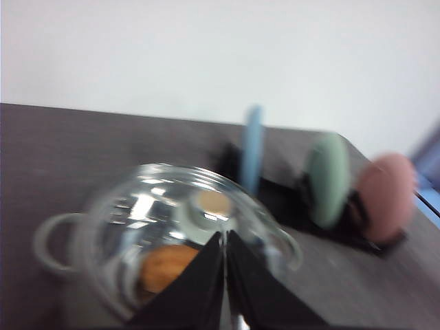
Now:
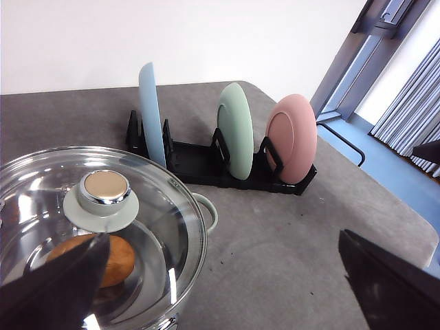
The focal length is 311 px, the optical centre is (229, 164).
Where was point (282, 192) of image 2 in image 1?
[362, 249]
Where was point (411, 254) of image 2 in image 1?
out of view
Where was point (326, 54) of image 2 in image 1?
[427, 117]
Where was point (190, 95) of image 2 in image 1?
[281, 137]
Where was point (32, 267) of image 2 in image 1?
[130, 262]
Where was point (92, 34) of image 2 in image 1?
[209, 75]
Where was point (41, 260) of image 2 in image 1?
[140, 257]
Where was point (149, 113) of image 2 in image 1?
[249, 148]
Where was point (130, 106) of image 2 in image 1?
[227, 139]
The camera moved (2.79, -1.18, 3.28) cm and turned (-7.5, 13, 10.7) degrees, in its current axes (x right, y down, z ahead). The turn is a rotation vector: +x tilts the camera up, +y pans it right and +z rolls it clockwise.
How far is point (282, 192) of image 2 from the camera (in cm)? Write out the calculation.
Same point in image 1: (362, 249)
Lens distortion: small
Corrected for the turn = (362, 249) rotated by (7.5, -13, -10.7) degrees = (291, 185)
Shift in x = 291 - 282 = 9 px, too small to triangulate
Estimated depth ~ 72.4 cm
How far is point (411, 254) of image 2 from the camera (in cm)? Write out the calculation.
Same point in image 1: out of view, so can't triangulate
Estimated depth ~ 72.7 cm
